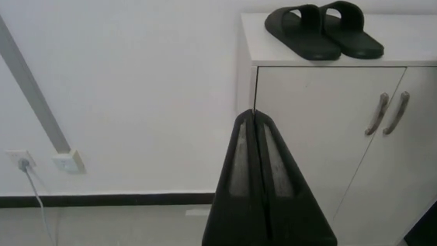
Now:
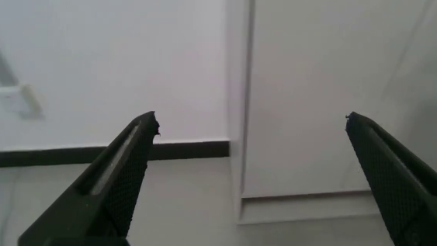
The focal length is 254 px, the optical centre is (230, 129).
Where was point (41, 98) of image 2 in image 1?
[87, 160]
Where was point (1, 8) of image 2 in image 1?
[68, 106]
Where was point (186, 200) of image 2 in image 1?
[196, 240]
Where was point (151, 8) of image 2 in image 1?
[178, 107]
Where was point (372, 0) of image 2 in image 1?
[330, 153]
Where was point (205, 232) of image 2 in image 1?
out of view
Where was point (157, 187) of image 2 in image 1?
[173, 228]
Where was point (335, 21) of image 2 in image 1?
[307, 162]
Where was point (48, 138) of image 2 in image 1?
[87, 186]
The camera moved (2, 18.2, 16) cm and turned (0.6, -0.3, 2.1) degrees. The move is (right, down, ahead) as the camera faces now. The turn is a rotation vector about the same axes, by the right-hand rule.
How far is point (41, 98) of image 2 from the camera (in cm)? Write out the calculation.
Same point in image 1: (87, 160)
Lens distortion: small
Corrected for the turn = (87, 160) rotated by (-0.6, 0.3, -2.1) degrees = (90, 168)
Parallax in y = 168 − 98 = 70 px
Pixels from centre = 168 − 129 = 39 px
Depth = (focal length × move down − pixels from centre × move ahead) / parallax = (254 × 18.2 − 39 × 16) / 70 = (4622.8 − 624) / 70 = 3998.8 / 70 = 57.1 cm
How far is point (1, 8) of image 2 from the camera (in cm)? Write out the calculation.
Same point in image 1: (68, 106)
Lens distortion: small
Corrected for the turn = (68, 106) rotated by (-0.6, 0.3, -2.1) degrees = (69, 115)
Parallax in y = 115 − 8 = 107 px
Pixels from centre = 115 − 129 = -14 px
Depth = (focal length × move down − pixels from centre × move ahead) / parallax = (254 × 18.2 − (-14) × 16) / 107 = (4622.8 − (-224)) / 107 = 4846.8 / 107 = 45.3 cm
